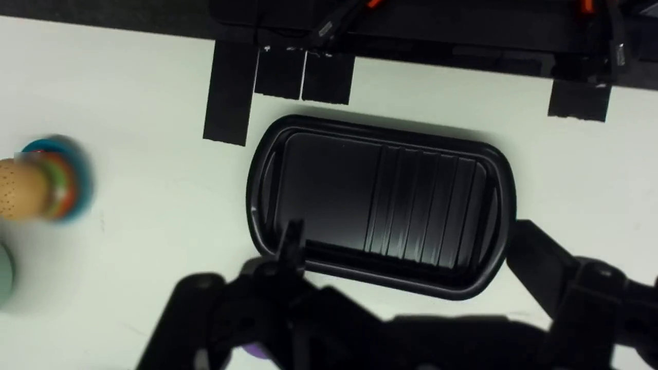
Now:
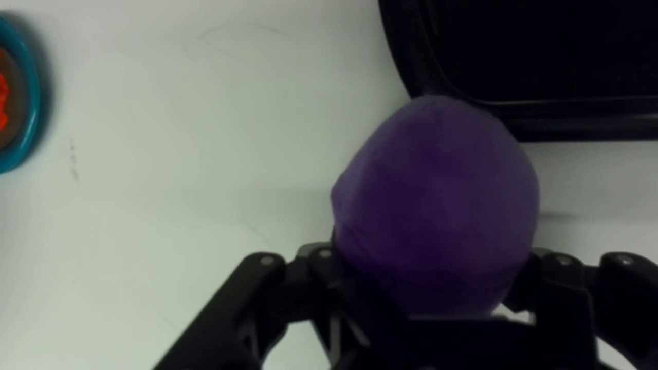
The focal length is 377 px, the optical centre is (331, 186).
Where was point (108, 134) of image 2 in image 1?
[122, 213]
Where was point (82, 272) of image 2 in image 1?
[103, 275]
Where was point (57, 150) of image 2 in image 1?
[94, 214]
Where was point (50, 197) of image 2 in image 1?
[88, 236]
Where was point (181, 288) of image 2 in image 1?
[154, 289]
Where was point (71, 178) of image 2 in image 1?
[100, 229]
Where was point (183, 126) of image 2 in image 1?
[161, 218]
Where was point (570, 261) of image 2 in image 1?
on the gripper
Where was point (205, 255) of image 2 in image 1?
[167, 277]
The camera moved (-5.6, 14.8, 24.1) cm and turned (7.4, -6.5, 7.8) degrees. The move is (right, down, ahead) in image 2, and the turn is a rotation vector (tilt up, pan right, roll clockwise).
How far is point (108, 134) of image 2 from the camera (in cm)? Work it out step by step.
In image 1: (122, 213)
Lens distortion: small
With the camera's turn undone = (122, 213) rotated by (-7.4, 6.5, -7.8) degrees = (179, 284)
Parallax in y = 284 − 134 = 150 px
Pixels from centre = 284 − 186 = 98 px
Depth = (focal length × move down − pixels from centre × move ahead) / parallax = (377 × 14.8 − 98 × 24.1) / 150 = (5579.6 − 2361.8) / 150 = 3217.8 / 150 = 21.5 cm
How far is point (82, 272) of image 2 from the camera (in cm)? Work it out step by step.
In image 1: (103, 275)
Lens distortion: small
With the camera's turn undone = (103, 275) rotated by (-7.4, 6.5, -7.8) degrees = (166, 349)
Parallax in x = 166 − 82 = 84 px
Pixels from centre = 166 − 331 = -165 px
Depth = (focal length × move right − pixels from centre × move ahead) / parallax = (377 × (-5.6) − (-165) × 24.1) / 84 = (-2111.2 − (-3976.5)) / 84 = 1865.3 / 84 = 22.2 cm
